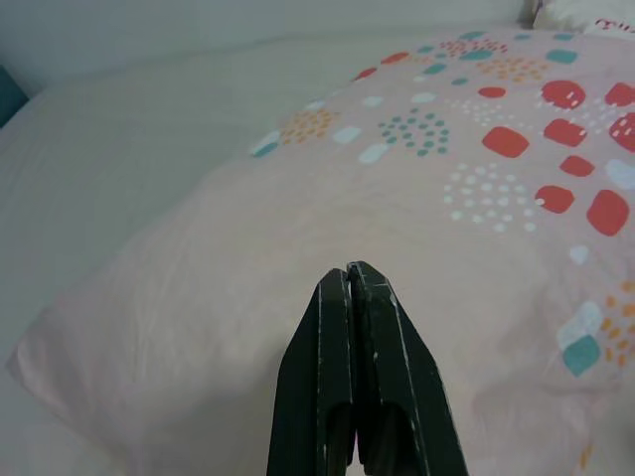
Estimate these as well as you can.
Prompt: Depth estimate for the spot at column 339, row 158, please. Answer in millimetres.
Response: 317 millimetres

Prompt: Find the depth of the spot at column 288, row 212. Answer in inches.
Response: 11.7 inches

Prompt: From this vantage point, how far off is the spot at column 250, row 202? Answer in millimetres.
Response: 314 millimetres

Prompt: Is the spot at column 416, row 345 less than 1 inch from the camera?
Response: No

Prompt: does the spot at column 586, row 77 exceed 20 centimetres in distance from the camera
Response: Yes

